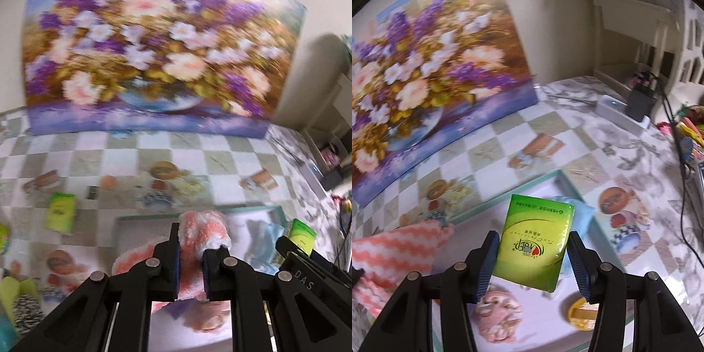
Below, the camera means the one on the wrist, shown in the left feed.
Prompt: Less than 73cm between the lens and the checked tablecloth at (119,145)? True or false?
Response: True

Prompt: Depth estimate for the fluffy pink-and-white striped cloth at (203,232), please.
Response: About 9.4cm

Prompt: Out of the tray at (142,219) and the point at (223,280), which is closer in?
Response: The point at (223,280)

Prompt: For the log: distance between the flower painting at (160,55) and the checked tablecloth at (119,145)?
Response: About 19.6cm

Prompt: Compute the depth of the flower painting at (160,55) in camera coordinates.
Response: About 27.8cm

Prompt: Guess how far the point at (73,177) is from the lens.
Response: About 29.6cm

